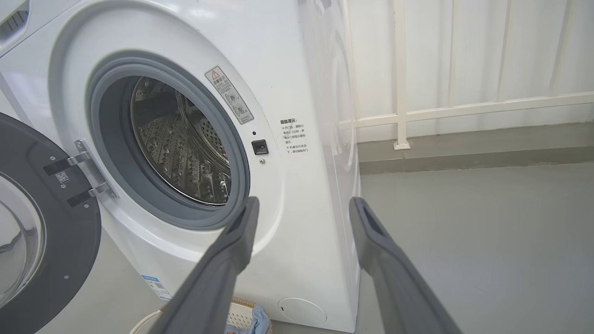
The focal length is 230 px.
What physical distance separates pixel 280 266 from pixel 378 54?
888 mm

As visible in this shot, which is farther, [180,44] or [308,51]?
[180,44]

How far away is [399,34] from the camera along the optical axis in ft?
2.722

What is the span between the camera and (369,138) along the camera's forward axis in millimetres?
1091

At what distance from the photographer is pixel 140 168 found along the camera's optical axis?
1.533 ft

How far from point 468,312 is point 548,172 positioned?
72.4cm

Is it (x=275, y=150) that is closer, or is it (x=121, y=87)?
(x=275, y=150)

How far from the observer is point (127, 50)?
302 mm

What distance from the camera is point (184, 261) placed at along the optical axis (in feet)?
1.600

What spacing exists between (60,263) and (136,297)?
1.191 ft

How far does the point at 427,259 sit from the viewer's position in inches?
23.53

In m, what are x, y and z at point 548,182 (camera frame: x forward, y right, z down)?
(0.746, 0.872, 0.051)

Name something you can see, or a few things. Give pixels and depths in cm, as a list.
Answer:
- white railing (464, 109): 90.4 cm
- light blue clothes (260, 317): 38.3 cm
- white washing machine (297, 79): 24.2 cm

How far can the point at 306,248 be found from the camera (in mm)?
360

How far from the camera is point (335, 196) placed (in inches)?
12.66

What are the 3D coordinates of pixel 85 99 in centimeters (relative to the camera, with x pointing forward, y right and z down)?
(36.9, -35.4, -11.4)

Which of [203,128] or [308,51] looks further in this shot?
[203,128]

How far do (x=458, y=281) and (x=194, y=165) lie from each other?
741mm
